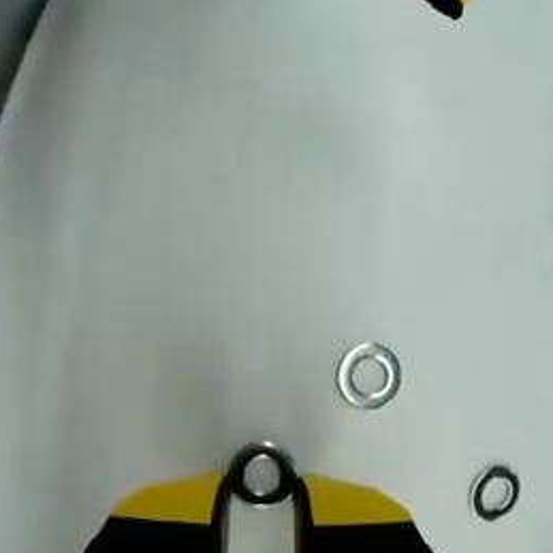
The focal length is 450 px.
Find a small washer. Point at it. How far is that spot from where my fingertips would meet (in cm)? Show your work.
Where the fingertips would meet: pixel (256, 489), depth ≈ 12.5 cm
Small washer: pixel (364, 355), depth ≈ 13.2 cm
Ahead = object depth − fingertip depth = 13.2 − 12.5 = 0.7 cm
Right of the fingertips ≈ 3.2 cm
Down from the fingertips ≈ -4.0 cm
Total distance = √(ahead² + right² + down²) = √(0.7² + 3.2² + (-4.0)²) = 5.2 cm
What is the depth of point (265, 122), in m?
0.149
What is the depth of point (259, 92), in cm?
15.1
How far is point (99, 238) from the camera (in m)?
0.142
